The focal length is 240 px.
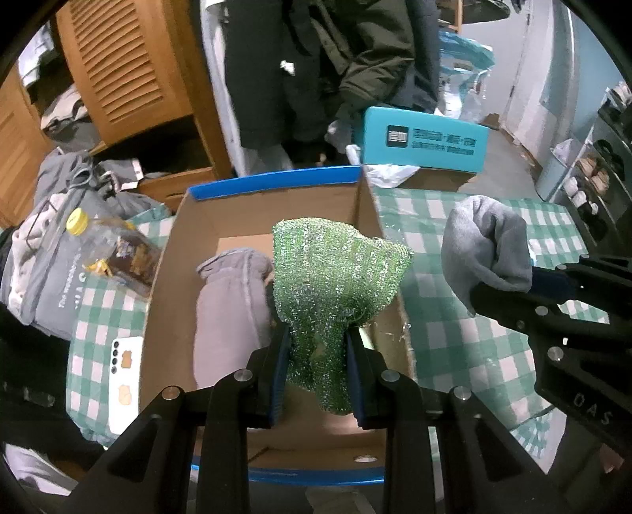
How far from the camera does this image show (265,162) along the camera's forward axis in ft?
2.337

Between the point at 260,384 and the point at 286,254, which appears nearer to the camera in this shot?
the point at 260,384

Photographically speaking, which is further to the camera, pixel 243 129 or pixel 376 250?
pixel 243 129

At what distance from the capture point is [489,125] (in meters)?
1.261

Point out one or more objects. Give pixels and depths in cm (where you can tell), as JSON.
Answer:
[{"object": "open cardboard box", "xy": [169, 277], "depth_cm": 22.9}, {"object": "yellow cap", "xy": [77, 222]}, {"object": "teal box", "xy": [423, 142], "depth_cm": 46.2}, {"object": "grey sock", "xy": [486, 253], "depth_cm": 9.8}, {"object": "grey rolled garment", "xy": [230, 309], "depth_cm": 24.8}, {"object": "white phone", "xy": [124, 380], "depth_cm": 24.7}]

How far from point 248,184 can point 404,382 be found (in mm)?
270

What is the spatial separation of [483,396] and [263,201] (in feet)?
1.263

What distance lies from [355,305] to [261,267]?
0.631ft

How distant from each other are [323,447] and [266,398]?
21.2 centimetres

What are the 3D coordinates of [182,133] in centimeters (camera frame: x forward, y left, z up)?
(85.7, 59.9, 60.4)

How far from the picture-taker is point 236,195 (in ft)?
0.947

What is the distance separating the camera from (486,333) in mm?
269

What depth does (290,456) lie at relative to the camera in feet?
0.582

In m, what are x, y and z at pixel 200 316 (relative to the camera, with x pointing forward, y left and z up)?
(0.246, 0.128, -0.056)

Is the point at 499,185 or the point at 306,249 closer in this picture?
the point at 306,249

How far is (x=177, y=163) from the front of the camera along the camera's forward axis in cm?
85.6

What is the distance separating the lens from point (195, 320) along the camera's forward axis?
0.883 ft

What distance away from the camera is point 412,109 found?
1.486 feet
